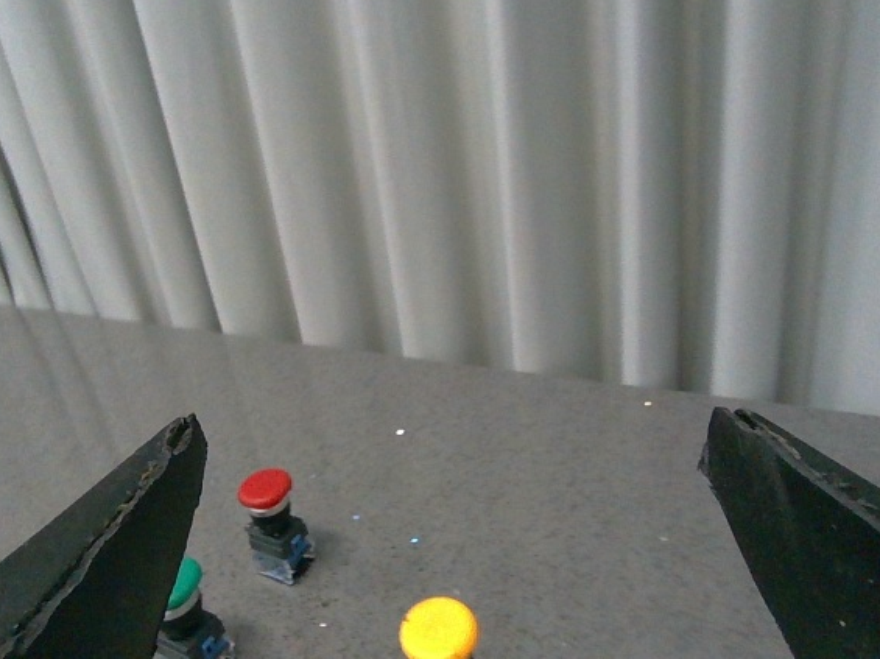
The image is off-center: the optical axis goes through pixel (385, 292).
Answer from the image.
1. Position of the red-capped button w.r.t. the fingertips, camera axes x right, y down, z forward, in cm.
(-9.0, 11.2, 32.5)
